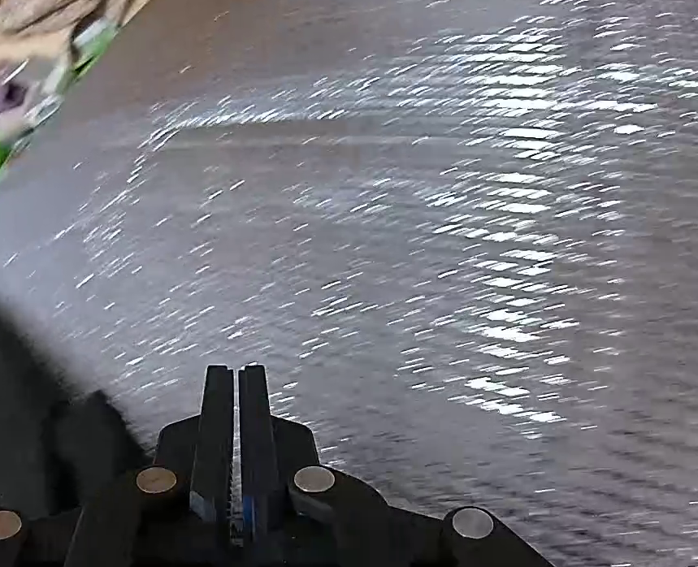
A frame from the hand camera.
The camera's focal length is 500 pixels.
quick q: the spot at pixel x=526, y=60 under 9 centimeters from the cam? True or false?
False
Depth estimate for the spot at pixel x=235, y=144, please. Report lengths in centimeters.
Approximately 21.8 centimeters
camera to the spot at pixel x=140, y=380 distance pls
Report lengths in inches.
Approximately 6.8 inches
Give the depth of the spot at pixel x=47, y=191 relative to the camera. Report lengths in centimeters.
Approximately 29.8 centimeters
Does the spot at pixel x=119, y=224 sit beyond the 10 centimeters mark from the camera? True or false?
True
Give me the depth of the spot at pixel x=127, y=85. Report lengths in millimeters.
Approximately 327 millimeters
